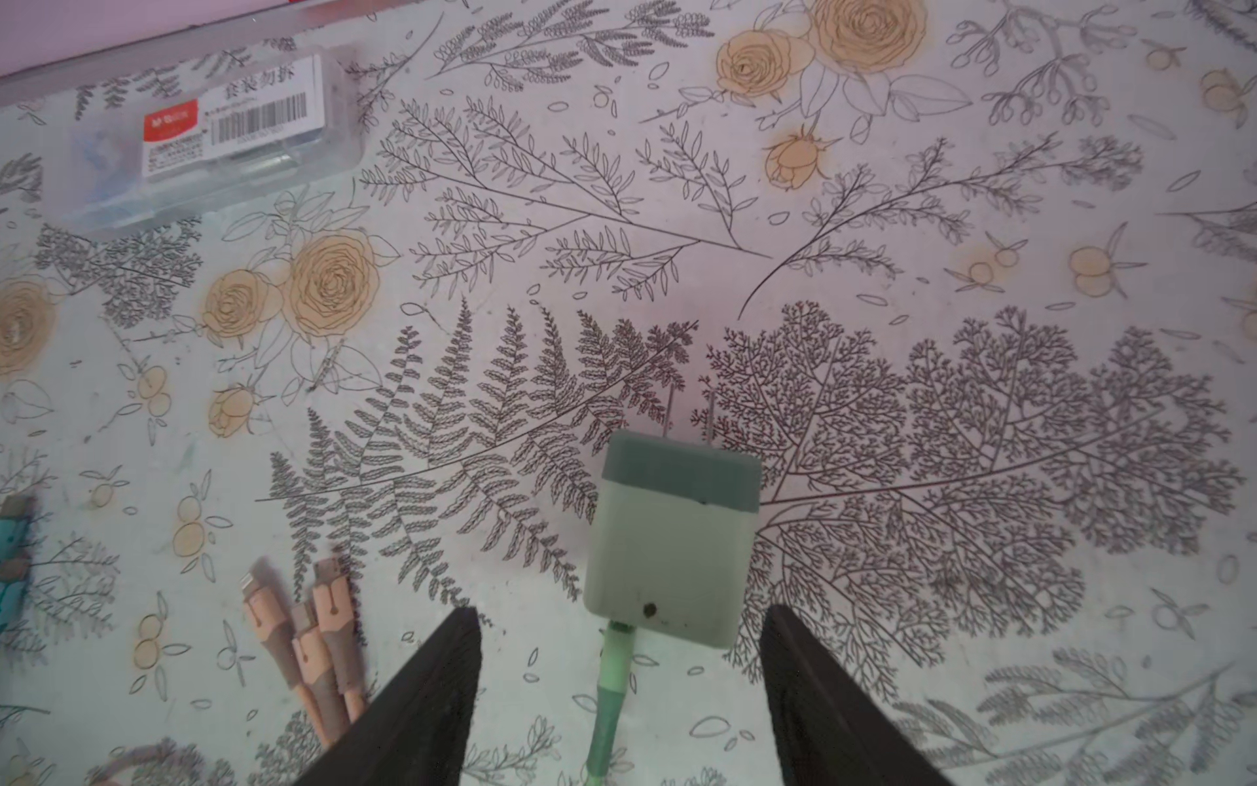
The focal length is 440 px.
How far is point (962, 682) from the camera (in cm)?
12.0
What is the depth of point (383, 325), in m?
0.16
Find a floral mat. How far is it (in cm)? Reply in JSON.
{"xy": [953, 204], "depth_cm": 14.3}
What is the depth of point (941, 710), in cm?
12.0
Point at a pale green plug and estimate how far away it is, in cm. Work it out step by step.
Location: (673, 544)
Opposite edges: (592, 523), (751, 555)
Apparent size = √((751 − 592)² + (555 − 523)²) = 162 px
True size ≈ 4.1 cm
Depth = focal length × true size / apparent size = 440 × 4.1 / 162 = 11.1 cm
